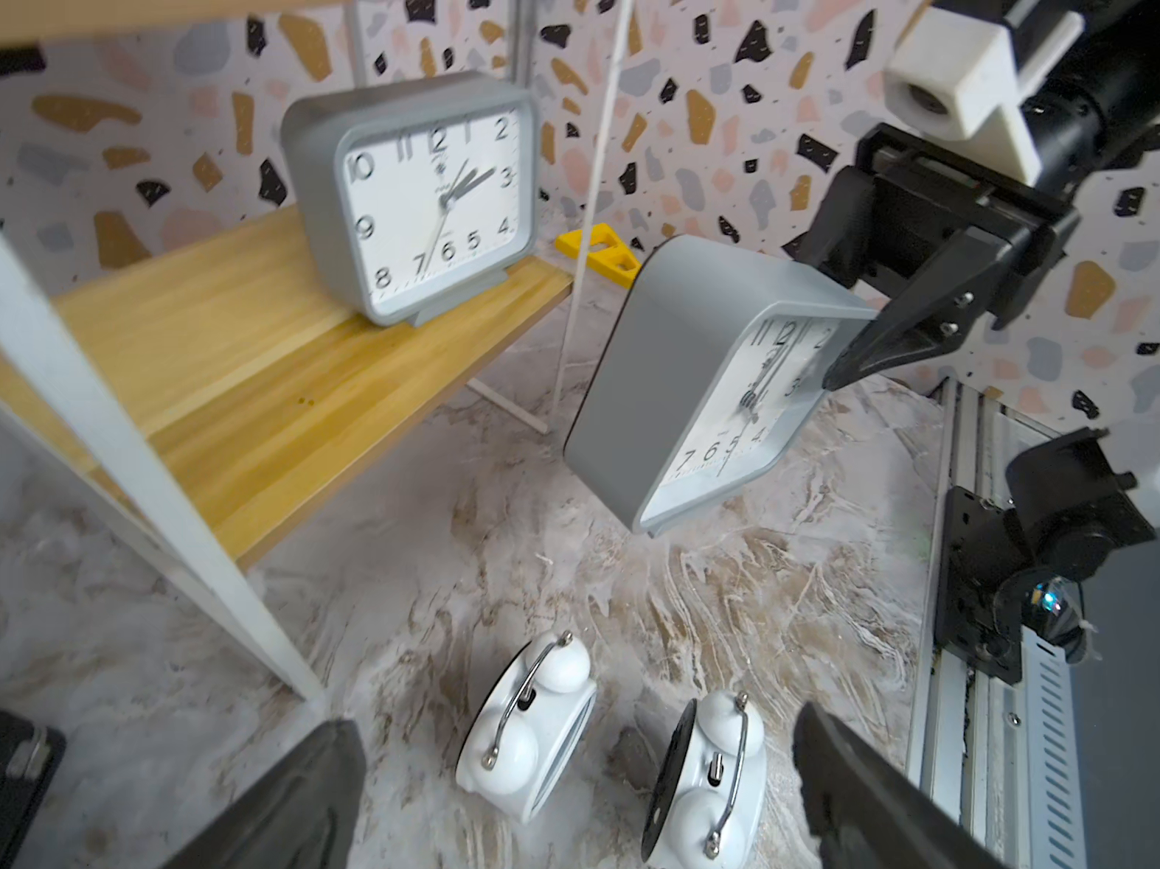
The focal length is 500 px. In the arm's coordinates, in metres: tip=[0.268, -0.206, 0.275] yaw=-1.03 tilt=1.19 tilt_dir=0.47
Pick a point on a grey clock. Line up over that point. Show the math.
Grey clock: pixel (414, 161)
Spot straight below the gripper: (506, 862)
Error right in the image ≈ -0.085 m
Error up in the image ≈ 0.251 m
Image right, in the arm's axes = (cos(yaw), sin(yaw)) = (cos(-1.03), sin(-1.03)) = (0.515, -0.857)
Image up, in the arm's axes = (-sin(yaw), cos(yaw)) = (0.857, 0.515)
Move = error right × image right + error up × image up = -0.085 × (0.515, -0.857) + 0.251 × (0.857, 0.515) = (0.171, 0.202) m
Target = tip + move = (0.268, -0.206) + (0.171, 0.202) = (0.439, -0.004) m
Distance to move = √(0.171² + 0.202²) = 0.265 m
Lined up before moving (within 0.02 m)? 0.265 ≥ 0.02, so no
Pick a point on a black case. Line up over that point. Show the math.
Black case: pixel (6, 763)
Spot straight below the gripper: (506, 862)
Error right in the image ≈ -0.251 m
Error up in the image ≈ 0.032 m
Image right, in the arm's axes = (cos(yaw), sin(yaw)) = (cos(-1.03), sin(-1.03)) = (0.515, -0.857)
Image up, in the arm's axes = (-sin(yaw), cos(yaw)) = (0.857, 0.515)
Move = error right × image right + error up × image up = -0.251 × (0.515, -0.857) + 0.032 × (0.857, 0.515) = (-0.102, 0.232) m
Target = tip + move = (0.268, -0.206) + (-0.102, 0.232) = (0.166, 0.026) m
Distance to move = √((-0.102)² + 0.232²) = 0.253 m
Lined up before moving (within 0.02 m)? 0.253 ≥ 0.02, so no
